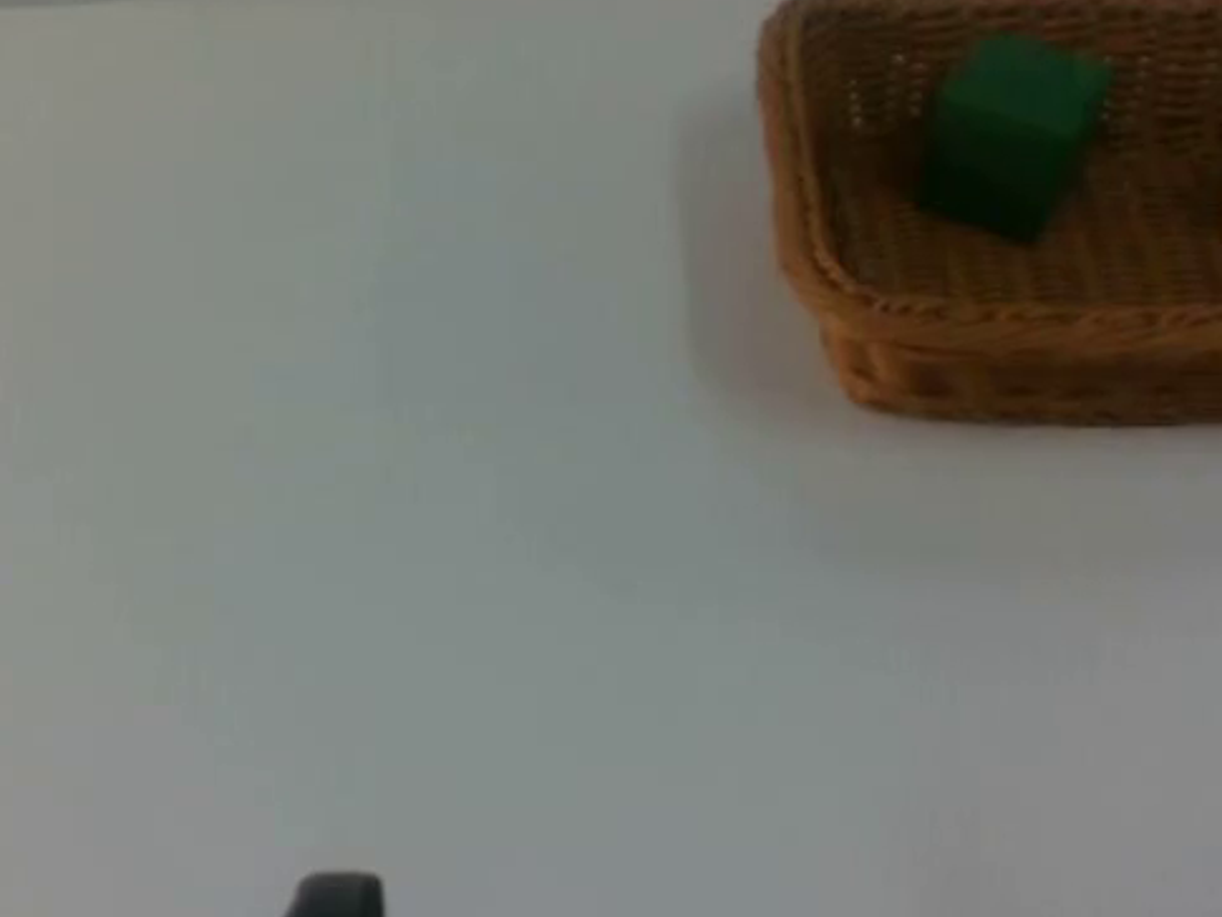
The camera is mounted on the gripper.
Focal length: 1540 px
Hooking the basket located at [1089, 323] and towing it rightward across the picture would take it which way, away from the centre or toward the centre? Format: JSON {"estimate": "away from the centre"}
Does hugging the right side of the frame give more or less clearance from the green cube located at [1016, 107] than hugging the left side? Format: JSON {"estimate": "less"}
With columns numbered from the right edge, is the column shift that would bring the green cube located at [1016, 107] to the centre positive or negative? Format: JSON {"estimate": "positive"}
